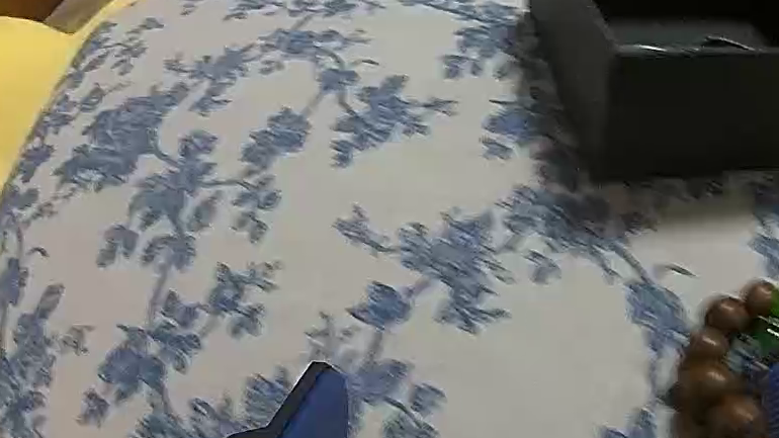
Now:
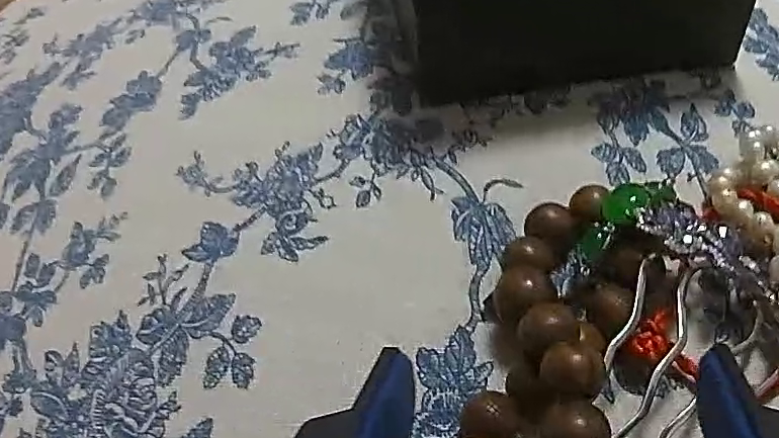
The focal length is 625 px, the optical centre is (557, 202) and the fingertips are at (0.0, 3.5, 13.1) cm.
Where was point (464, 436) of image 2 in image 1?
out of view
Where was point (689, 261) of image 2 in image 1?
out of view
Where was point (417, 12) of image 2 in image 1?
[609, 96]
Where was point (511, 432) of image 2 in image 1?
out of view
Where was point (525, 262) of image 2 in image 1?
[710, 355]
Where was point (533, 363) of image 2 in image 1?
out of view
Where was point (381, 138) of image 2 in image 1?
[553, 213]
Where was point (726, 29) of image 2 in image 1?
out of view
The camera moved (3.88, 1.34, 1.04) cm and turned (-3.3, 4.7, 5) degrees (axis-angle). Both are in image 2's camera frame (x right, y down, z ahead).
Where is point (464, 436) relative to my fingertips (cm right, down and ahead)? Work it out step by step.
In image 1: out of view, so can't triangulate
Depth ≈ 13.0 cm
Right of the camera ≈ -2.0 cm
Down from the camera ≈ 5.2 cm
From the fingertips = (right, down, depth) − fingertips = (-2.0, 5.2, 13.0) − (0.0, 3.5, 13.1) = (-2.0, 1.7, -0.1) cm
Between the fingers? maybe
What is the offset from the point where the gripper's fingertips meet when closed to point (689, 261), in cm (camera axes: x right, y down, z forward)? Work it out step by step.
In image 1: out of view, so can't triangulate
Depth ≈ 15.5 cm
Right of the camera = (x − centre x) × depth ÷ focal length = (689 − 557) × 15.5 ÷ 625 = 3.3 cm
Down from the camera = (y − centre y) × depth ÷ focal length = (261 − 202) × 15.5 ÷ 625 = 1.5 cm
From the fingertips = (right, down, depth) − fingertips = (3.3, 1.5, 15.5) − (0.0, 3.5, 13.1) = (3.3, -2.0, 2.4) cm
Between the fingers? no
